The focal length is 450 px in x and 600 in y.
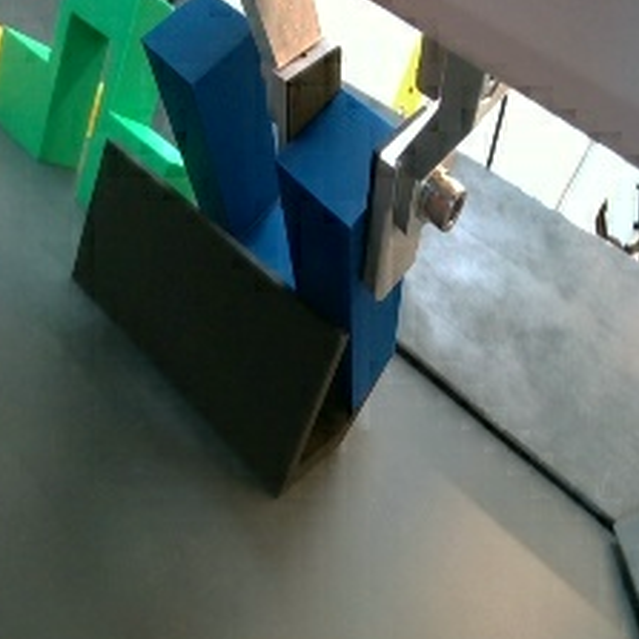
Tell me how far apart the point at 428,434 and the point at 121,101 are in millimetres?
232

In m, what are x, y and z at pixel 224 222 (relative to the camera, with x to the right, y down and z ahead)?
(-0.041, -0.032, 0.194)

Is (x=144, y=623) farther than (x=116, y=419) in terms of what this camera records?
No

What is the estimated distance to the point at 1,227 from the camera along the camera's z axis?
7.61 inches

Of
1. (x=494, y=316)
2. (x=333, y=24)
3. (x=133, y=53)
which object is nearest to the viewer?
(x=133, y=53)

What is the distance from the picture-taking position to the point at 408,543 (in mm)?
174

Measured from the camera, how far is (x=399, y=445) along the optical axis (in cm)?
23.9

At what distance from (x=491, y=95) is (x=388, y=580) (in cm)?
11.6

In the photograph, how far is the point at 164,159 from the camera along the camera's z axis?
236 mm

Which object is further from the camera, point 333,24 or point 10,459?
point 333,24

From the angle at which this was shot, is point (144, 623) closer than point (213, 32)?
Yes

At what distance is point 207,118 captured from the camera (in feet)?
0.524

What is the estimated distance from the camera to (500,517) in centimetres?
23.5

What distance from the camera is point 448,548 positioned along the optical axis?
0.611 ft

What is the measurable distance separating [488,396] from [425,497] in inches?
6.42

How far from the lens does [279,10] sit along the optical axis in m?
0.121

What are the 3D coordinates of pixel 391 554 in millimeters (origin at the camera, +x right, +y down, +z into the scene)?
(26, 64, 163)

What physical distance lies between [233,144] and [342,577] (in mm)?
124

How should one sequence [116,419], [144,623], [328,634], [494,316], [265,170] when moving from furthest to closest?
[494,316], [265,170], [116,419], [328,634], [144,623]

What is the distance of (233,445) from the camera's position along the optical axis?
16.0cm

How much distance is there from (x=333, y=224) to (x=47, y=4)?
0.456m

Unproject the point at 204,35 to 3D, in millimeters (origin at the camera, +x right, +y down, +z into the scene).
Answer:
(-41, -75, 158)

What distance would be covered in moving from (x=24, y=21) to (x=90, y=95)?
18.9 centimetres
